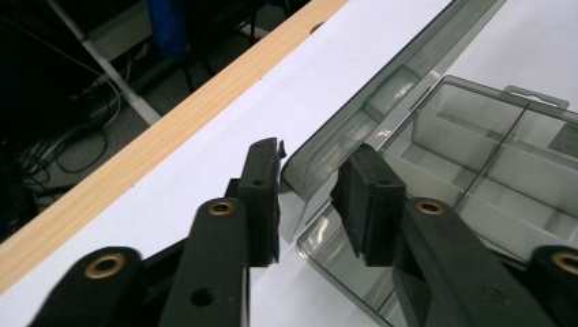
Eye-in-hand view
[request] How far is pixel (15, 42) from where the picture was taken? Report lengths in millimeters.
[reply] Roughly 1232 millimeters
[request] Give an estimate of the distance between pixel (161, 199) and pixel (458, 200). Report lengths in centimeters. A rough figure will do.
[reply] Roughly 27 centimeters
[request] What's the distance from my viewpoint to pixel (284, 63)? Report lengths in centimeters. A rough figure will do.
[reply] Roughly 39 centimeters
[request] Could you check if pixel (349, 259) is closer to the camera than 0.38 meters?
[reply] Yep
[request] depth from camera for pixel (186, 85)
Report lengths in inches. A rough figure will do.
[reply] Roughly 63 inches
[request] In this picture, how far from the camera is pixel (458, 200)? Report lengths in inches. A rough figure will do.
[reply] Roughly 7 inches
